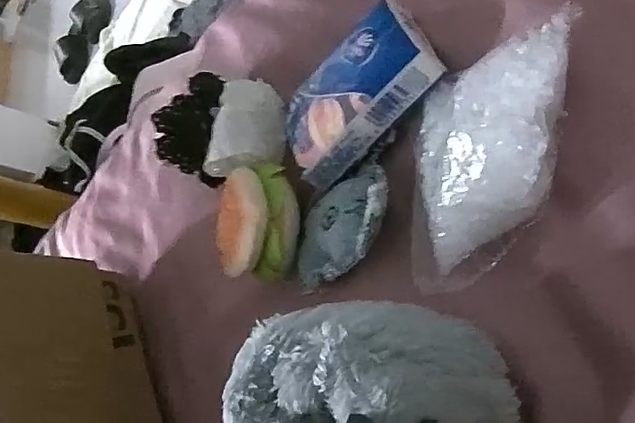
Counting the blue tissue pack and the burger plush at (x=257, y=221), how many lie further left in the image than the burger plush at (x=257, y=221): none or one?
None
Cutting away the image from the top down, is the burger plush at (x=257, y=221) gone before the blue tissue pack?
No
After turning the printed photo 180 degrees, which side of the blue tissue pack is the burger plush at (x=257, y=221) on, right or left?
Right
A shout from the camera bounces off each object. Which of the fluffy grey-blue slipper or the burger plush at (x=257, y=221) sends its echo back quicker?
The fluffy grey-blue slipper
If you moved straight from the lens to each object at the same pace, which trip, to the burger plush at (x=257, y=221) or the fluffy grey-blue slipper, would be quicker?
The fluffy grey-blue slipper
